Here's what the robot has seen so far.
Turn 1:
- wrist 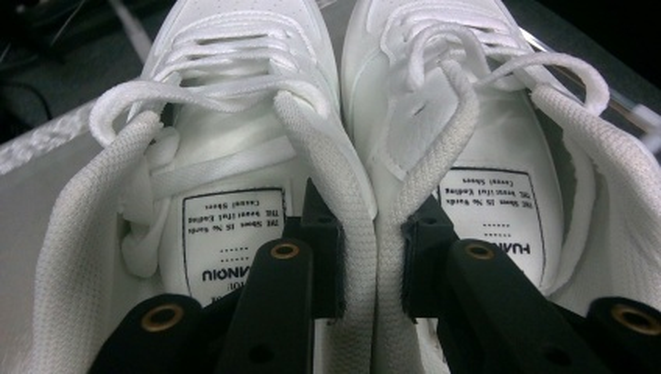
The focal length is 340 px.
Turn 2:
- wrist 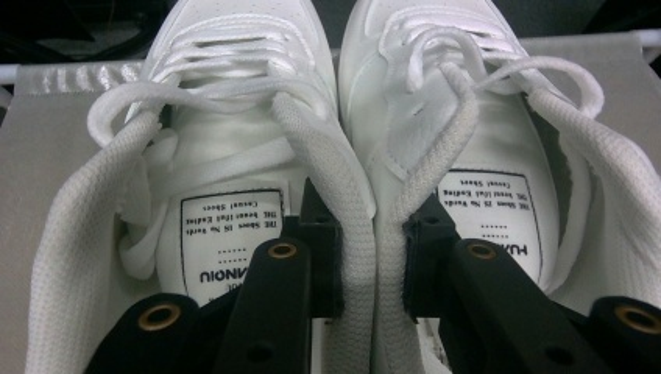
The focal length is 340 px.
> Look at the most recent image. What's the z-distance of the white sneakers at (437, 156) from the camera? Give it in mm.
It's 90 mm away.
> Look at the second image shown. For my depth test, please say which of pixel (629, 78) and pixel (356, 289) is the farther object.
Pixel (629, 78) lies farther out.
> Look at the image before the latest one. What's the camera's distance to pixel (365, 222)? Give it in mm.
Approximately 86 mm.
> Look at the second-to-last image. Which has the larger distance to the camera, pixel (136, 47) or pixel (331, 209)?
That's pixel (136, 47).
